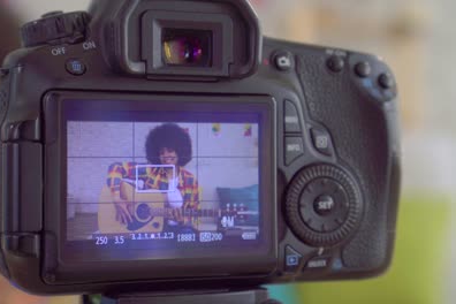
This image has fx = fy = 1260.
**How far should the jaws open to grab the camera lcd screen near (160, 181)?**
2.5 inches

